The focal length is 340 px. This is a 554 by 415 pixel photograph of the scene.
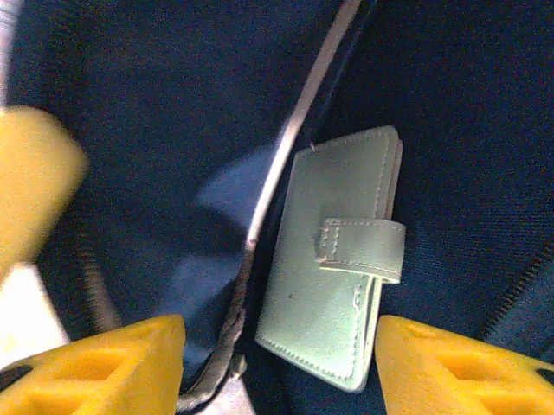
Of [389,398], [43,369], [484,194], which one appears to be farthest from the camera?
[484,194]

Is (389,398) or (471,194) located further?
(471,194)

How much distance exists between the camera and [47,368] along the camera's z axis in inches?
2.49

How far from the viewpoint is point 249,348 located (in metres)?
0.185

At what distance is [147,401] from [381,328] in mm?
58

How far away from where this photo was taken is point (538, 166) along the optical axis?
0.321ft

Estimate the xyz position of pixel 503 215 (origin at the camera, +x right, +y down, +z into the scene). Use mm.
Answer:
(69, 3, 104)

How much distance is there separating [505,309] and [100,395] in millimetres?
110

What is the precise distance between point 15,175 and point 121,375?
41 mm

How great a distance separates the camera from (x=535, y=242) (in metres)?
0.097

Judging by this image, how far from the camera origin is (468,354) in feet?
0.232

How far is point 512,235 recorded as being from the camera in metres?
0.102

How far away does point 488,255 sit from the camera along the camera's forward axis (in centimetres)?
10.7

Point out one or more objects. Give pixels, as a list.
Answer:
- mint-green wallet [338, 295]

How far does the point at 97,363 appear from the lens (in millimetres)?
72

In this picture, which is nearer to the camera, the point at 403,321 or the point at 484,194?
the point at 403,321

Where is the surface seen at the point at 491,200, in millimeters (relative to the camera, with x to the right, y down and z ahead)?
(67, -1, 107)

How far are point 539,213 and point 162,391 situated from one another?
0.111 metres
